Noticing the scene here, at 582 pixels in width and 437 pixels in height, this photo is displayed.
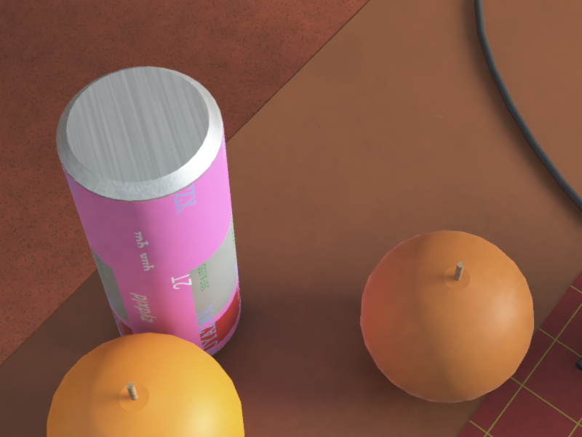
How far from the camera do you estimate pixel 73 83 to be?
5.545ft

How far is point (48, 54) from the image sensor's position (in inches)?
67.84

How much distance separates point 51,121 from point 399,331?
1365mm

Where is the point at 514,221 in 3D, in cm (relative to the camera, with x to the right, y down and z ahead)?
(10.1, 0.1, 45.5)

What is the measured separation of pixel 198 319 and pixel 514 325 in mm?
118

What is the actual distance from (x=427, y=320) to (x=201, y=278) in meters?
0.083

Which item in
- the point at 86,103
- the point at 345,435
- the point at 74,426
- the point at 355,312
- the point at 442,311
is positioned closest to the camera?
the point at 86,103

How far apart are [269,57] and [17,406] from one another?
4.451ft

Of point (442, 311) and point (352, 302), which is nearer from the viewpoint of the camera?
point (442, 311)

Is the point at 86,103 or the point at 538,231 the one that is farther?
the point at 538,231

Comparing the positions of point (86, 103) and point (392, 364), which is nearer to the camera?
point (86, 103)

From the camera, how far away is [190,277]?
355mm

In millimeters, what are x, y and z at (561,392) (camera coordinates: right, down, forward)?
(110, 71, 411)

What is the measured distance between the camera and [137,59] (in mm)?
1717

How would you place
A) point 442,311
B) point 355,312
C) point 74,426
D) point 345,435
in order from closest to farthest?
point 74,426, point 442,311, point 345,435, point 355,312

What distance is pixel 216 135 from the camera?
31.8 centimetres

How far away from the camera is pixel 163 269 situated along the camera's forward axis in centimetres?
34.4

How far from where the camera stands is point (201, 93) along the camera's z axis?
1.063ft

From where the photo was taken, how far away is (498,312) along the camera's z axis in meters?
0.367

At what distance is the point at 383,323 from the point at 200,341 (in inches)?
2.97

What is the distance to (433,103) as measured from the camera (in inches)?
19.31

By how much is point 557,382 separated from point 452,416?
0.047 metres

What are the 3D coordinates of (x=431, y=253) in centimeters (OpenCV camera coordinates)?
(5.3, 1.3, 37.7)
